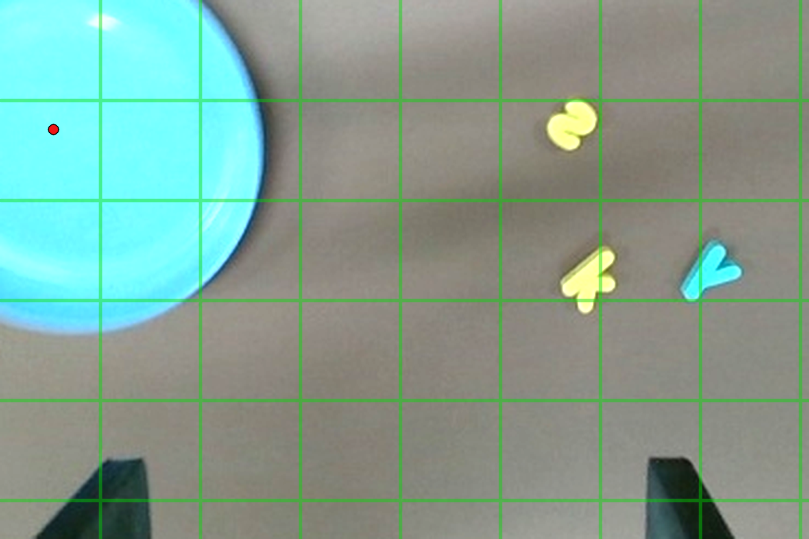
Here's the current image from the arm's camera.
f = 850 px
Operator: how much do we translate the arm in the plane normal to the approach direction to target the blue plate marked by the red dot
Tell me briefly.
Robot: I'd say 191mm left and 54mm up.
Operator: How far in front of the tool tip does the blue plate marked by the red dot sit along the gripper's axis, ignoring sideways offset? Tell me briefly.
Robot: 262mm from the fingertips.
